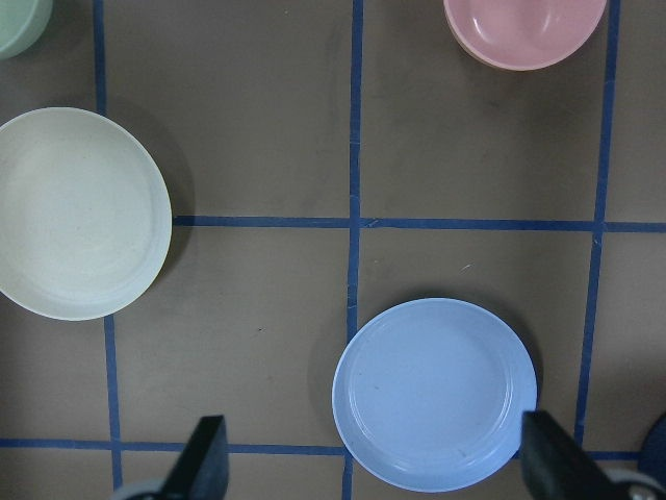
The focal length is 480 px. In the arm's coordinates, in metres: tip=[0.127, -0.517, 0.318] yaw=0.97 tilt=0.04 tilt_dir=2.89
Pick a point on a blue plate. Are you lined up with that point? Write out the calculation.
Blue plate: pixel (434, 394)
Spot straight below the gripper: (353, 285)
Error right in the picture ≈ 0.079 m
Error up in the picture ≈ -0.114 m
Picture right, in the arm's axes = (cos(yaw), sin(yaw)) = (cos(0.97), sin(0.97)) = (0.565, 0.825)
Picture up, in the arm's axes = (-sin(yaw), cos(yaw)) = (-0.825, 0.565)
Move = error right * picture right + error up * picture up = 0.079 * (0.565, 0.825) + (-0.114) * (-0.825, 0.565) = (0.139, 0.001) m
New position = tip + move = (0.127, -0.517) + (0.139, 0.001) = (0.266, -0.516) m
Distance to move = sqrt(0.139^2 + 0.001^2) = 0.139 m
Lined up (within 0.02 m)? 0.139 >= 0.02, so no
